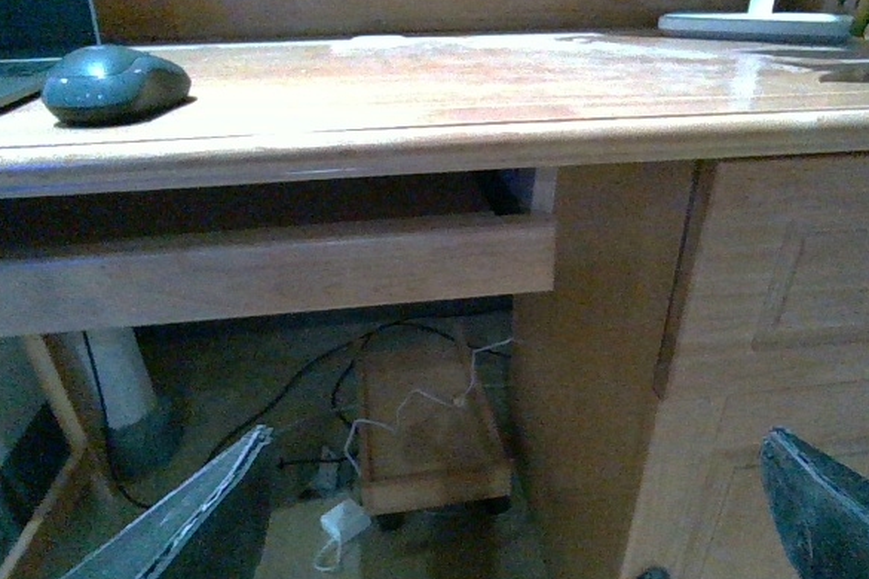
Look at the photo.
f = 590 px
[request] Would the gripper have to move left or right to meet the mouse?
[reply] left
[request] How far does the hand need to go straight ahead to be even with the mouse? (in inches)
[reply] 10.3
